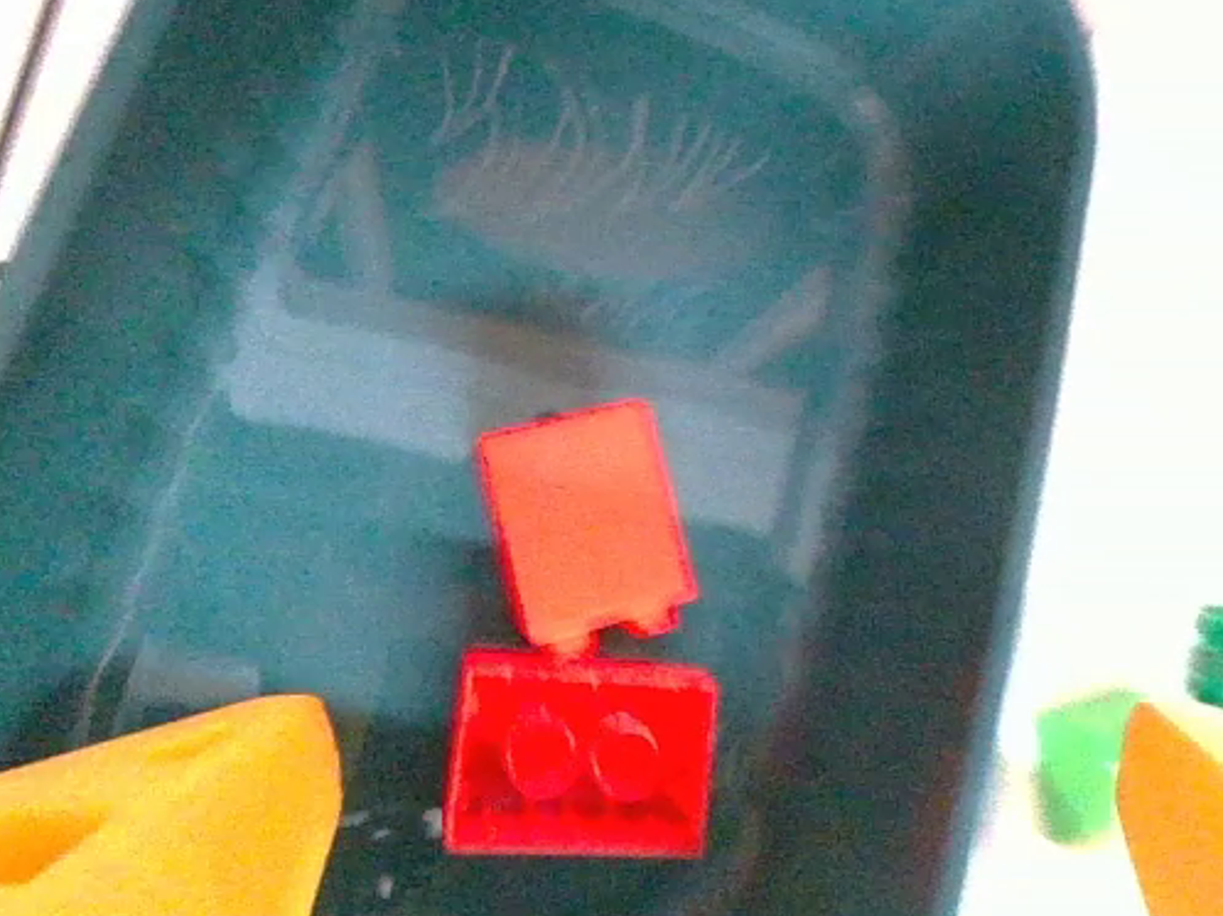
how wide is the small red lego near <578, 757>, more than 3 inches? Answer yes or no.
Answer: no
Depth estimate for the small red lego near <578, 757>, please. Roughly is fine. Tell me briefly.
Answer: Looks like 7 inches.
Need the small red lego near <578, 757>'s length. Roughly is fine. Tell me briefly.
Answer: Best guess, 2 inches.
